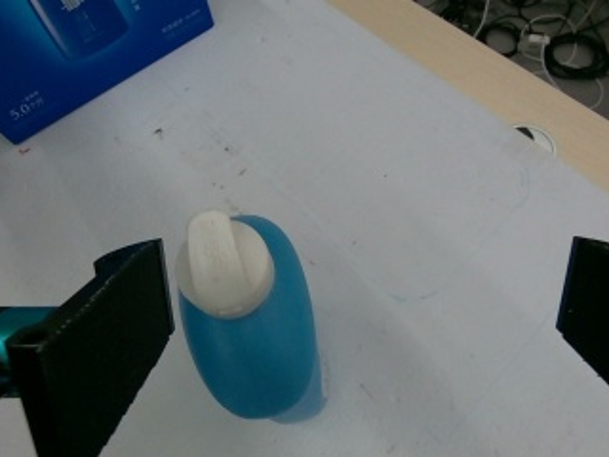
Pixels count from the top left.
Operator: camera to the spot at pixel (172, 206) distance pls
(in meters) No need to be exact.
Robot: about 0.38 m
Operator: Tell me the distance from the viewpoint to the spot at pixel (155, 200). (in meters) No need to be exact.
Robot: about 0.38 m
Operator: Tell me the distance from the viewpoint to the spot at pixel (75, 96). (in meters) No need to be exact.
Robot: about 0.42 m
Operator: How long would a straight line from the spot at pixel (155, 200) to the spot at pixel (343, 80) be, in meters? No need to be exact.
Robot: about 0.22 m
